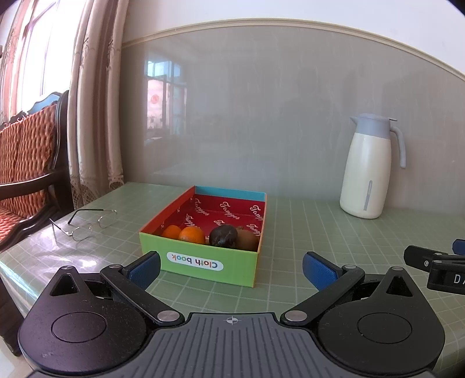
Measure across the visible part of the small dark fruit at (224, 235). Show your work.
Real span ≈ 4.0 cm
Endpoints: (209, 233), (237, 237)
Span in the image = √((237 - 209)² + (237 - 233)²) = 28 px
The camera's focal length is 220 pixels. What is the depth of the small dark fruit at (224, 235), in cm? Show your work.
Depth = focal length · real span / span in the image = 220 · 4.0 / 28 = 31.4 cm
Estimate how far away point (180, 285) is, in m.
0.28
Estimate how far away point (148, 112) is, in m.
0.70
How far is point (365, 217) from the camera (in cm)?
49.8
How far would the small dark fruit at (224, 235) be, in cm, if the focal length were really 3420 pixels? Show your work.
Depth = focal length · real span / span in the image = 3420 · 4.0 / 28 = 488.6 cm
